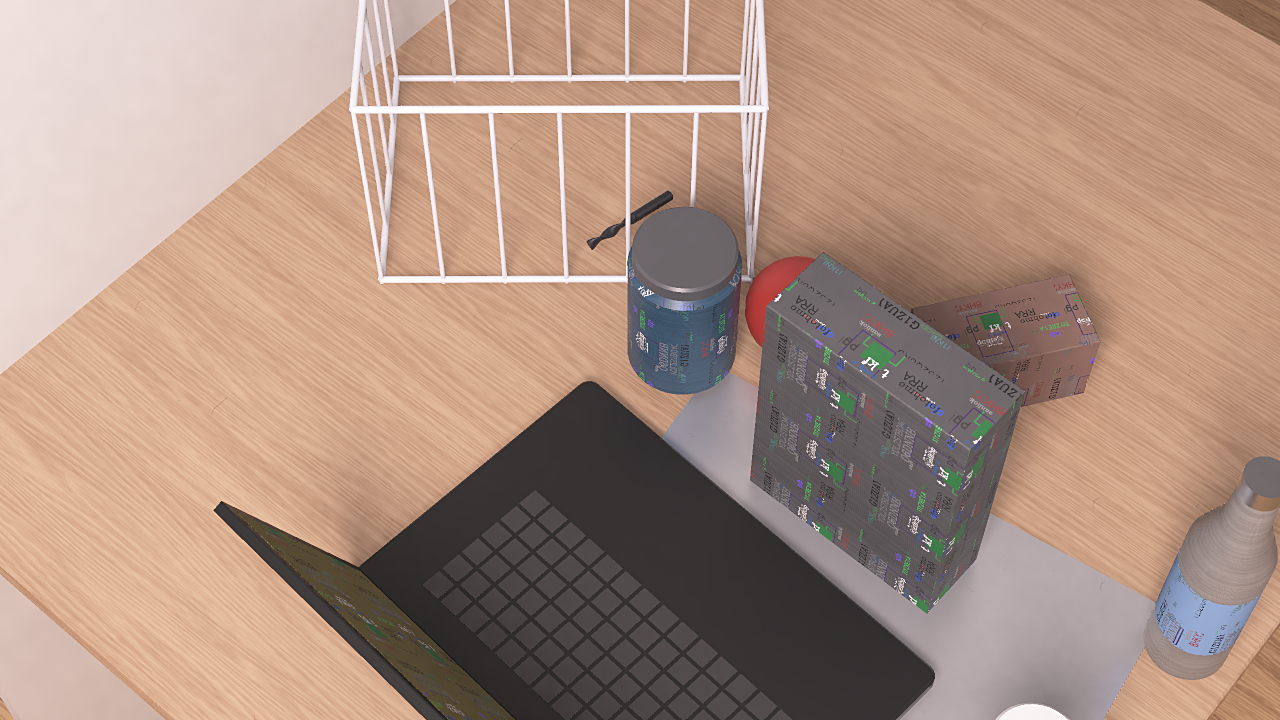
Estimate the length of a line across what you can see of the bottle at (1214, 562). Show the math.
Actual size: about 5.8 cm
Opposite edges: (1182, 545), (1263, 588)
Size in pixels = sqrt((1263 - 1182)^2 + (588 - 545)^2) = 92 px
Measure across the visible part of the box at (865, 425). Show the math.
Actual size: about 19.2 cm
Opposite edges: (762, 354), (989, 511)
Size in pixels = sqrt((989 - 762)^2 + (511 - 354)^2) = 276 px
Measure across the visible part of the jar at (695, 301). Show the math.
Actual size: about 8.2 cm
Opposite edges: (627, 301), (739, 301)
Size in pixels = 739 - 627 = 112 px
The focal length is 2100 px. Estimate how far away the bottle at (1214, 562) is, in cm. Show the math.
Depth = focal length * actual size / size in pixels = 2100 * 5.8 / 92 = 132.4 cm
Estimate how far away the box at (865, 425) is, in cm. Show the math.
Depth = focal length * actual size / size in pixels = 2100 * 19.2 / 276 = 146.1 cm
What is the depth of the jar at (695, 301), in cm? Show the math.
Depth = focal length * actual size / size in pixels = 2100 * 8.2 / 112 = 153.8 cm
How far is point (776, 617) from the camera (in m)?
1.49
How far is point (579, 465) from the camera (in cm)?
155.9
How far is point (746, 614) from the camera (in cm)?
149.1
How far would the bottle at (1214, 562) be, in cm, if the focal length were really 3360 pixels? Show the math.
Depth = focal length * actual size / size in pixels = 3360 * 5.8 / 92 = 211.8 cm
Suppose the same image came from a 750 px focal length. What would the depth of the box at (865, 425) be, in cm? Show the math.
Depth = focal length * actual size / size in pixels = 750 * 19.2 / 276 = 52.2 cm
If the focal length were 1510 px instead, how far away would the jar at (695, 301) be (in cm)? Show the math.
Depth = focal length * actual size / size in pixels = 1510 * 8.2 / 112 = 110.6 cm
